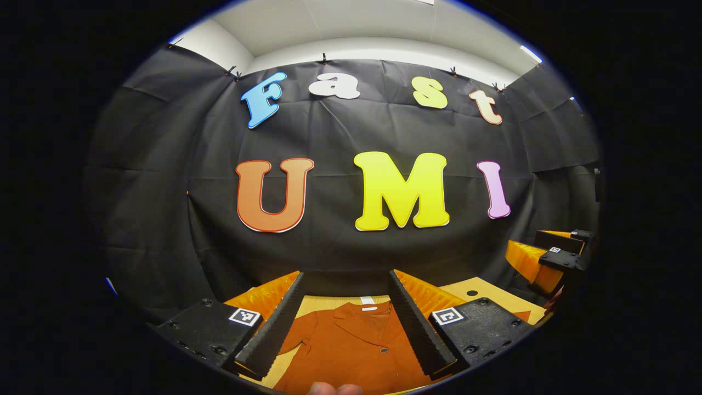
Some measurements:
- the surface at [383, 92] distance from the small white tag seen at [368, 309]: 39.7 in
- d(the surface at [288, 127], the surface at [274, 225]): 17.2 in
- the surface at [379, 129] distance from viewpoint: 24.0 in
- camera-to-surface at [424, 137] distance: 23.6 in
- farther from lens, the small white tag seen at [368, 309] or the surface at [288, 127]: the surface at [288, 127]
